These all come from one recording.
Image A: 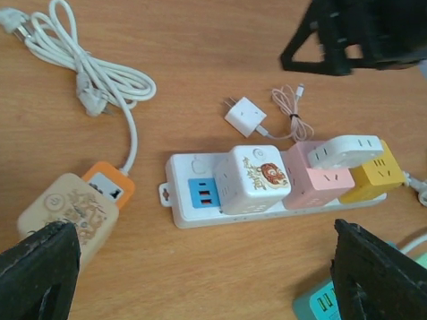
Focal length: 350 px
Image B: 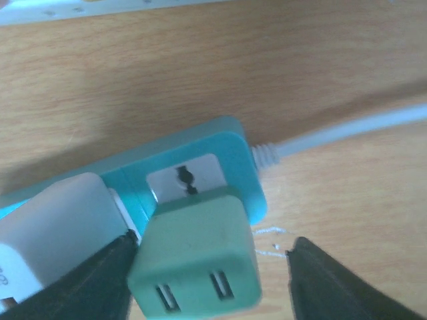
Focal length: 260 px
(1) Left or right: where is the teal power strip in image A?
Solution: right
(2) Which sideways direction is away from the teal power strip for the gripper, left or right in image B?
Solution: right
